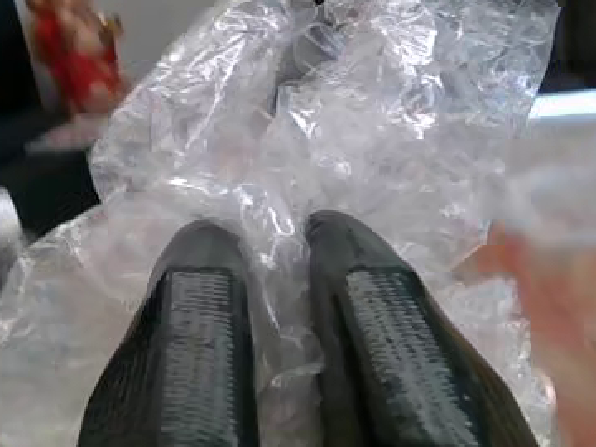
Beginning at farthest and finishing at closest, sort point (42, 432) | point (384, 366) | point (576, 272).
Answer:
point (576, 272), point (42, 432), point (384, 366)

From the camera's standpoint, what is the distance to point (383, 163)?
4.57 inches

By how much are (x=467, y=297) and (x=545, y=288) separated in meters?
0.334

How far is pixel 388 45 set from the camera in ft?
0.403

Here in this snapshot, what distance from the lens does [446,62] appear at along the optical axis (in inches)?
4.81

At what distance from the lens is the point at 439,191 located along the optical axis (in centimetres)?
11.9

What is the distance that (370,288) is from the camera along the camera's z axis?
72 mm

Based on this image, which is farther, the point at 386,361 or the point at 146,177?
the point at 146,177

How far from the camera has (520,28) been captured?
0.120m

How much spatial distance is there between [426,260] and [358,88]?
0.032m

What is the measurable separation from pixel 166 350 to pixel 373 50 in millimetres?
79

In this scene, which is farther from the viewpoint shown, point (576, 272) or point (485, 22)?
point (576, 272)

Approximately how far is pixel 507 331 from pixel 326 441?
0.061m

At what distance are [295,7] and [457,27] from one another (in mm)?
33

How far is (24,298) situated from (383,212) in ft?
0.215

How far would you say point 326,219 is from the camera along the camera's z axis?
3.67 inches

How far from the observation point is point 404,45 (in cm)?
12.3

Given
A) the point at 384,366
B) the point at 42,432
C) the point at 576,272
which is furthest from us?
the point at 576,272

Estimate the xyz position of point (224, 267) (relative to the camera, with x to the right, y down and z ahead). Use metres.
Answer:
(-0.008, 0.005, 0.073)

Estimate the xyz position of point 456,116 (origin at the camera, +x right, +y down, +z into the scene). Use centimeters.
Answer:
(2.8, -1.9, 12.2)

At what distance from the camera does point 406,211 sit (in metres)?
0.116

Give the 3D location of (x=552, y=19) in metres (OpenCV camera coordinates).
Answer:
(0.044, -0.036, 0.122)

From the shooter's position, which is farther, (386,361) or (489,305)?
(489,305)
